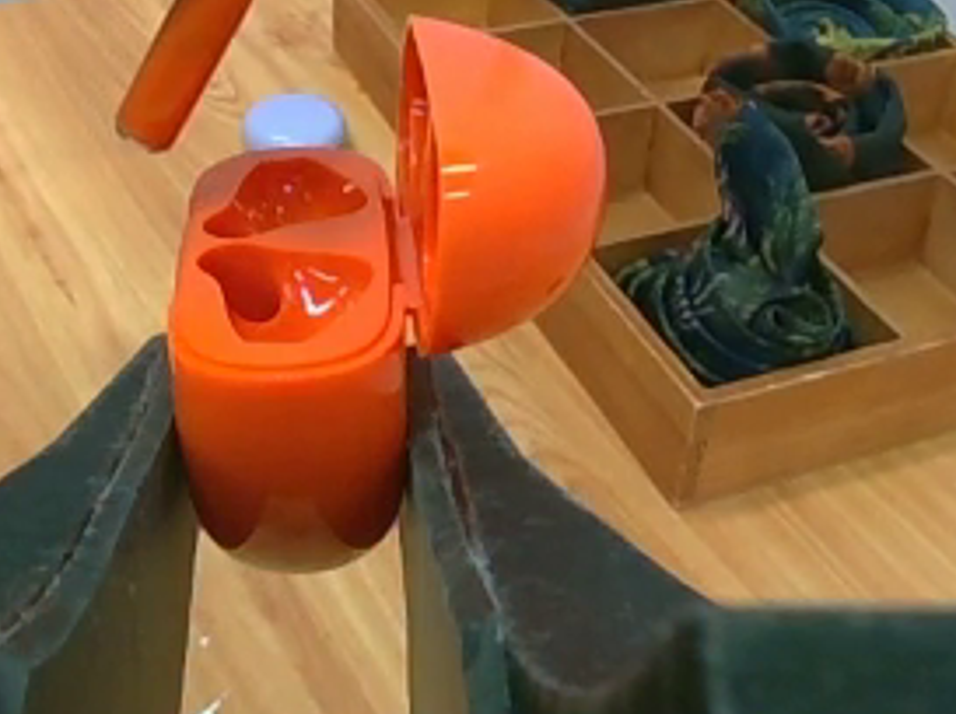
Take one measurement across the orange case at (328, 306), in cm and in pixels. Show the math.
Actual span ≈ 4.7 cm
Endpoints: (193, 490), (517, 50)
Span in the image = sqrt((517 - 193)^2 + (490 - 50)^2) = 546 px
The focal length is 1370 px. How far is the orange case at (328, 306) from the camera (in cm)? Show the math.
Depth = focal length * actual span / span in the image = 1370 * 4.7 / 546 = 11.8 cm
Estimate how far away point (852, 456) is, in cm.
48.3
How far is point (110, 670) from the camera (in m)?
0.09
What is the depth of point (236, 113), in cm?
67.4
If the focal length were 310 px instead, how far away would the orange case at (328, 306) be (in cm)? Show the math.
Depth = focal length * actual span / span in the image = 310 * 4.7 / 546 = 2.7 cm
